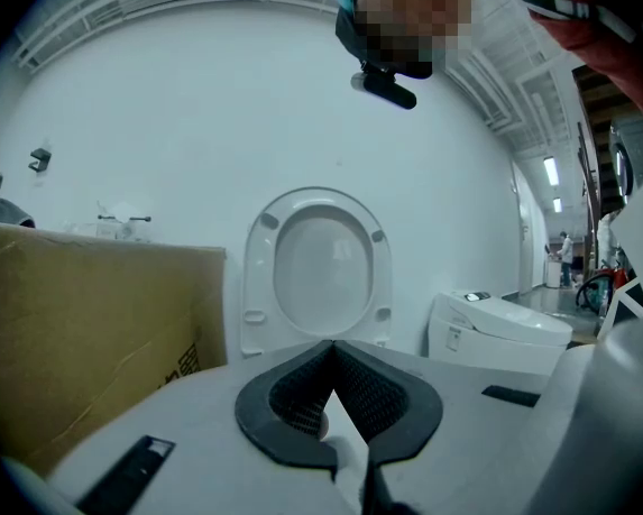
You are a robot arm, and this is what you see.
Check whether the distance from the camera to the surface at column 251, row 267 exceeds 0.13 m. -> yes
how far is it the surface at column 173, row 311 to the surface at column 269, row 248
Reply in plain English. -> That's roughly 0.204 m.
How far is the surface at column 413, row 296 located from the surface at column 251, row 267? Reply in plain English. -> I'd say 0.738 m.
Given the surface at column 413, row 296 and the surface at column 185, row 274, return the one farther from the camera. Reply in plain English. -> the surface at column 413, row 296
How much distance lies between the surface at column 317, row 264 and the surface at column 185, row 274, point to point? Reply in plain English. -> Somewhere around 0.262 m.
